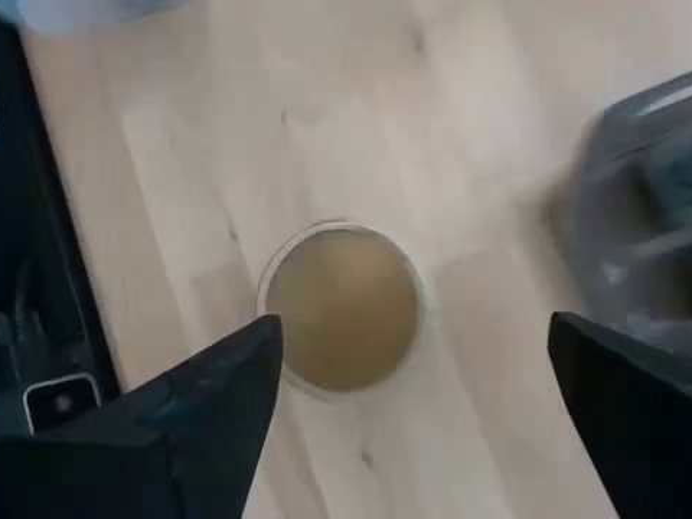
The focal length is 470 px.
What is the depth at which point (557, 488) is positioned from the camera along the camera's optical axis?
0.234 metres

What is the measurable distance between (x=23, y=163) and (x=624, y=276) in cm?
34.7

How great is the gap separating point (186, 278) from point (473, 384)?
0.168 m

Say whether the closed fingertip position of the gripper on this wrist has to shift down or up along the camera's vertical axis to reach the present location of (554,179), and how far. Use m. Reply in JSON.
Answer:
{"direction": "up", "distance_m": 0.061}

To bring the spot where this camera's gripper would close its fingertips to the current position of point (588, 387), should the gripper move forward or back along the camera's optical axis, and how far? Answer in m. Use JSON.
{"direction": "back", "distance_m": 0.018}

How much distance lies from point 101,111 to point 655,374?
12.13 inches

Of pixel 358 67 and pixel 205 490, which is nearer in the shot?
pixel 205 490

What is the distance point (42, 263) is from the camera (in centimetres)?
28.0

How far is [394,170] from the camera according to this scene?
25.5 cm

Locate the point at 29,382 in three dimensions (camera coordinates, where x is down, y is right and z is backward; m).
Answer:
(0.061, -0.156, -0.239)

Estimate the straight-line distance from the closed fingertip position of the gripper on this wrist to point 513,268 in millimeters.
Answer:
152

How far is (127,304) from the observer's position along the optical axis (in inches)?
10.90

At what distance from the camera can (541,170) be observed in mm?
242

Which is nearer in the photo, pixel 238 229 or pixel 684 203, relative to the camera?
pixel 684 203

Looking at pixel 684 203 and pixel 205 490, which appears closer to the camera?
pixel 205 490

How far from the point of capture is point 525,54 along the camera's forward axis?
247 millimetres

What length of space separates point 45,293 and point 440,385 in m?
0.228

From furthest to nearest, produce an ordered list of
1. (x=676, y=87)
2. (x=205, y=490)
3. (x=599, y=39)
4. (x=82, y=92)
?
1. (x=82, y=92)
2. (x=599, y=39)
3. (x=676, y=87)
4. (x=205, y=490)

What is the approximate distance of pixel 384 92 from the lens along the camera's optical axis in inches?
10.16

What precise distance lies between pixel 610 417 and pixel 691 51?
0.241 m

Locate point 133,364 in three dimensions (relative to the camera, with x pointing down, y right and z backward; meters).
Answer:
(0.060, -0.121, -0.274)

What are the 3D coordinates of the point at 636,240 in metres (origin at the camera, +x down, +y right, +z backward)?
(-0.010, 0.149, -0.232)

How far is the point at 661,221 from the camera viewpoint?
9.06 inches

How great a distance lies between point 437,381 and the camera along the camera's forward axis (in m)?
0.246

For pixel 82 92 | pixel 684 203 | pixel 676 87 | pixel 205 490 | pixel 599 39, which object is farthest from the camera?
pixel 82 92

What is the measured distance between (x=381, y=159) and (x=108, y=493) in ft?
0.740

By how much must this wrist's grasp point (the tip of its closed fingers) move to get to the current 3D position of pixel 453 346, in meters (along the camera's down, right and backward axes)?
(0.027, 0.041, -0.137)
